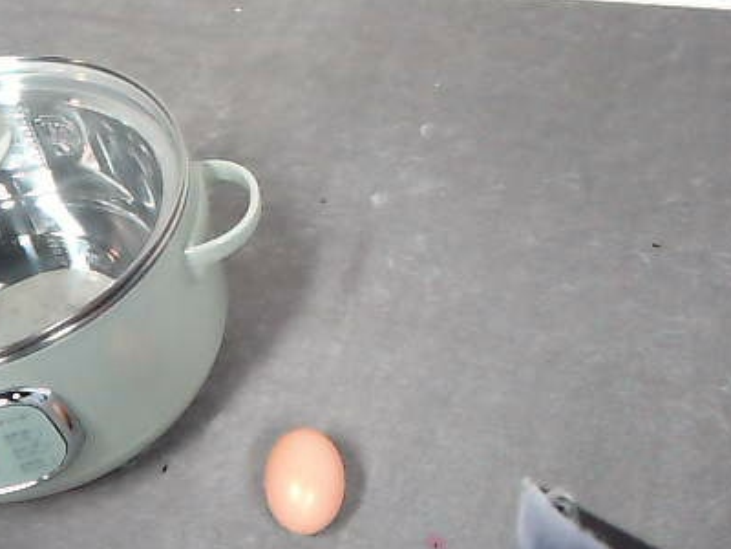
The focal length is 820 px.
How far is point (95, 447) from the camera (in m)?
0.430
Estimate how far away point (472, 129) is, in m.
0.627
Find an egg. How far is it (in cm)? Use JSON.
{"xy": [306, 467], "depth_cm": 42.7}
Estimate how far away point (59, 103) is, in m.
0.484
